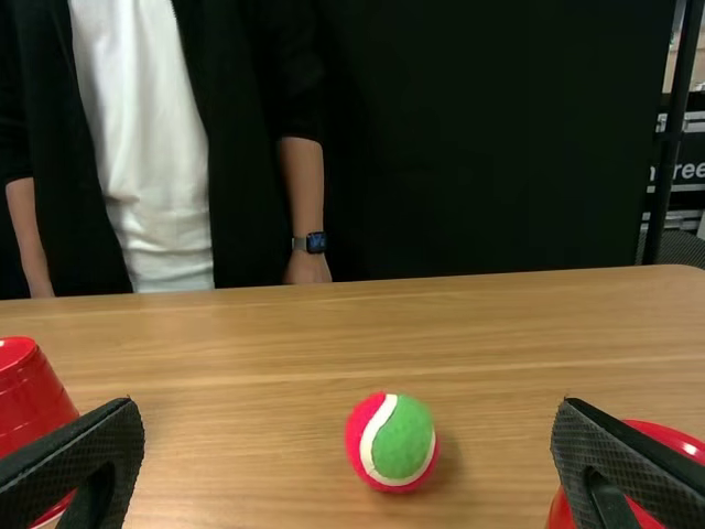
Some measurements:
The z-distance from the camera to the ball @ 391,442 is 0.273 m.
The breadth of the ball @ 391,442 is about 0.062 m.
